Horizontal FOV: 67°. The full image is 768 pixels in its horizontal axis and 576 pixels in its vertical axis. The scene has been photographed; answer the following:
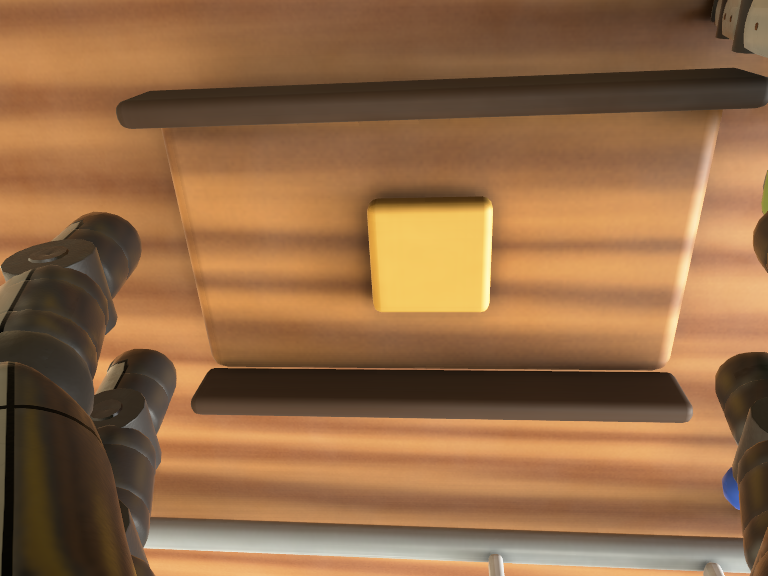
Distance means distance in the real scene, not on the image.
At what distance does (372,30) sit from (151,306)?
0.190m

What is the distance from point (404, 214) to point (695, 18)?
0.144 metres

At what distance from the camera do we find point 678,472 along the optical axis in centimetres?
34.8

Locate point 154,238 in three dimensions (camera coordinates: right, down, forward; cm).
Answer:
(-12.0, -2.6, 30.5)

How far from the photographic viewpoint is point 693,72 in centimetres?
19.7

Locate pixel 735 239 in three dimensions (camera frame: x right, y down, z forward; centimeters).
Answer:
(16.8, -2.3, 27.9)

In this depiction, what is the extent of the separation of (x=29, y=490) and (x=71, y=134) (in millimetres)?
273

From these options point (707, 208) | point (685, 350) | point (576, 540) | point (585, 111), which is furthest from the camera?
point (576, 540)

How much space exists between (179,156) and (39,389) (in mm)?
185

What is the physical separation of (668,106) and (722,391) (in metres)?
0.100

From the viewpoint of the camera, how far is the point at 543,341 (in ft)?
0.867

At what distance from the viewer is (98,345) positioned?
0.097 metres

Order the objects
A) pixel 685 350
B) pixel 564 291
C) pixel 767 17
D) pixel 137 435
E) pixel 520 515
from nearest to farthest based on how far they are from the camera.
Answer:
pixel 137 435 → pixel 767 17 → pixel 564 291 → pixel 685 350 → pixel 520 515

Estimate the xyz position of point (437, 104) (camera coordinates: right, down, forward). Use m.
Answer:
(0.018, -0.061, 0.193)

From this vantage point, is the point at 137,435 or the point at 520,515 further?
the point at 520,515

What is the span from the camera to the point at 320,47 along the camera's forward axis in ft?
0.835

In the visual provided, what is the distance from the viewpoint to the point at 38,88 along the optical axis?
0.274 m

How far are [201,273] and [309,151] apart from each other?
3.06 inches

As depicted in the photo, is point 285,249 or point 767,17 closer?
point 767,17

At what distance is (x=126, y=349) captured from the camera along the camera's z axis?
0.341 meters

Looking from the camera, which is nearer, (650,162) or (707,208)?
(650,162)

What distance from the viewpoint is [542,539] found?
0.341 meters

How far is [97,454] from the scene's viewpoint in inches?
2.63
